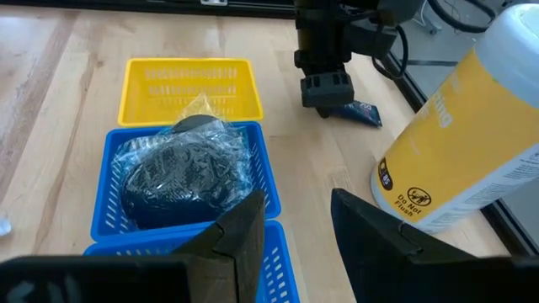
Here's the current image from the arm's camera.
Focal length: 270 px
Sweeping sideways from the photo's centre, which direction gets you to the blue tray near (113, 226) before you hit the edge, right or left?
left

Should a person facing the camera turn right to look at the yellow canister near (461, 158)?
no

